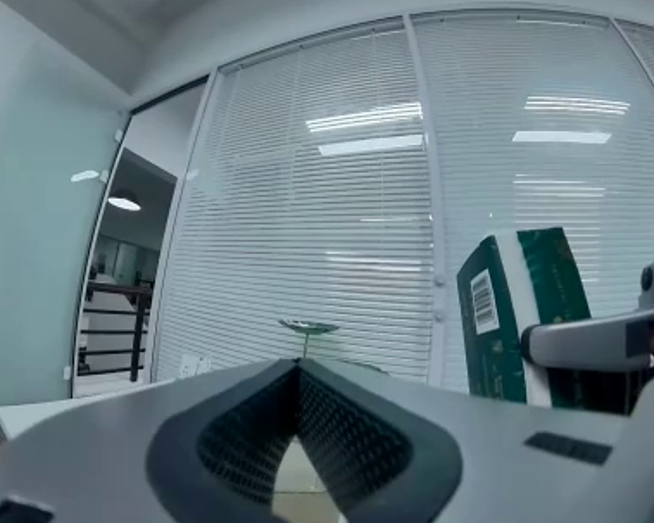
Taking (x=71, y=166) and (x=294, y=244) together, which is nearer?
(x=294, y=244)

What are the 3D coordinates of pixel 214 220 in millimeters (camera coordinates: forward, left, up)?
(1062, 491, 179)

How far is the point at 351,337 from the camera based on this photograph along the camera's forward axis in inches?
32.12

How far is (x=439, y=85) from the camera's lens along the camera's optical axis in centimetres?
88.4

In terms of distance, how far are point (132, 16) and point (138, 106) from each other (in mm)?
1087

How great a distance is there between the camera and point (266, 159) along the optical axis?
105.7cm

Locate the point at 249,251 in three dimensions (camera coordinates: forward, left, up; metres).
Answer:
(0.984, 0.303, 0.038)

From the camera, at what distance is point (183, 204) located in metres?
1.13

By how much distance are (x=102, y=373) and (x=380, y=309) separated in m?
2.58

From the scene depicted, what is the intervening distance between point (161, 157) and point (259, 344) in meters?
2.31

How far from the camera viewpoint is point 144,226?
10.585 feet

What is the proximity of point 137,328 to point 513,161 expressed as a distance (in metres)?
3.04

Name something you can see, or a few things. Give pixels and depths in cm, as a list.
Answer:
- packet (518,308): 14.4 cm

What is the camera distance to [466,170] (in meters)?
0.81

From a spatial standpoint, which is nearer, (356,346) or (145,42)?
(356,346)

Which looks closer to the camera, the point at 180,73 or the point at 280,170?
the point at 280,170

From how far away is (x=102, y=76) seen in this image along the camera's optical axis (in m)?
1.28

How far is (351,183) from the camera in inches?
36.35
